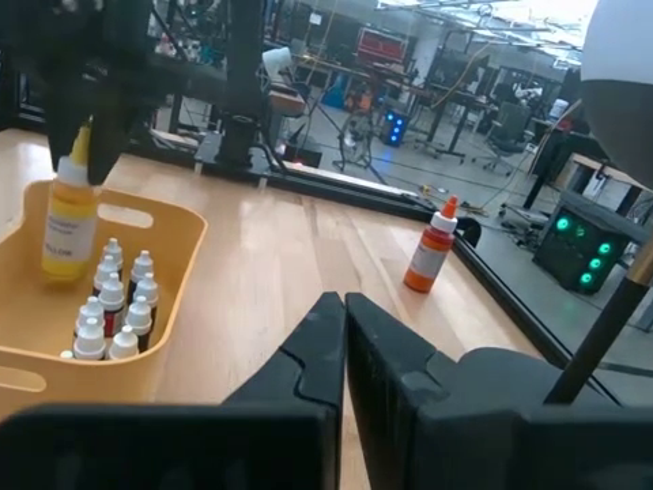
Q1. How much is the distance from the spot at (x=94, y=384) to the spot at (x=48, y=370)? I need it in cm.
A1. ~2.1 cm

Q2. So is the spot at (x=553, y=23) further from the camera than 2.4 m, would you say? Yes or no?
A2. yes

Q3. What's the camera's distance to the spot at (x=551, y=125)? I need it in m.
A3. ~3.654 m

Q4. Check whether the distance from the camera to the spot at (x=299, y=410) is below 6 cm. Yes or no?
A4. yes

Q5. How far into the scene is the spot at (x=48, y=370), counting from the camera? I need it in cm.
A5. ~18.8 cm

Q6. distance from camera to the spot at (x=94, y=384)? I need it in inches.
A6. ~7.8 in

